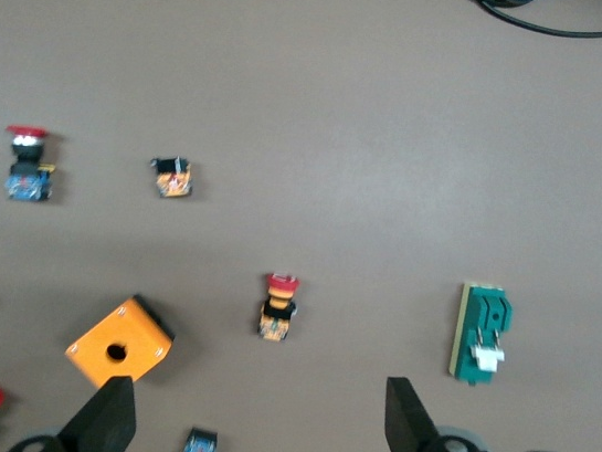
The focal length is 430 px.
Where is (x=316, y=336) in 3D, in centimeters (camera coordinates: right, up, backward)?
(1.9, -13.7, -52.4)

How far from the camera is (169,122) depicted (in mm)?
489

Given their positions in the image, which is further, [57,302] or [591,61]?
[591,61]

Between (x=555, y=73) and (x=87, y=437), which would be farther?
(x=555, y=73)

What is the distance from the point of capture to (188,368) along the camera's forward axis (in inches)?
20.14

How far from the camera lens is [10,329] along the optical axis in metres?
0.488

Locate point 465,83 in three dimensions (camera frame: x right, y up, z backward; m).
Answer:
(0.197, 0.170, -0.519)

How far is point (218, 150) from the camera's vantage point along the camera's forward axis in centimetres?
49.7

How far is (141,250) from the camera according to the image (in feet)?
1.629

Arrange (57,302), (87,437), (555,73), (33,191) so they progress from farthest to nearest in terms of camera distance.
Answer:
(555,73) > (57,302) > (33,191) > (87,437)

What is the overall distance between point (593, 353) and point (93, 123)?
27.11 inches

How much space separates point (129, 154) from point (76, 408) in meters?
0.312

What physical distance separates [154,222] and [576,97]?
533 mm

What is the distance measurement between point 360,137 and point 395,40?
0.390ft

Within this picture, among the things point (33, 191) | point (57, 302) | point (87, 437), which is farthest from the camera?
point (57, 302)

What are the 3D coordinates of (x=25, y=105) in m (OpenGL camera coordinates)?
(-0.305, 0.133, -0.473)

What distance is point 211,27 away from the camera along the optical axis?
1.596 feet

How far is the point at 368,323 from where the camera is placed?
529 mm

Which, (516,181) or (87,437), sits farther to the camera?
(516,181)

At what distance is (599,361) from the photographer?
0.563 m

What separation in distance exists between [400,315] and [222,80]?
0.353 meters

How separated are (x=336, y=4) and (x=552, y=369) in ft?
1.749

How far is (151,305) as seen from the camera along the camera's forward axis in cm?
50.2
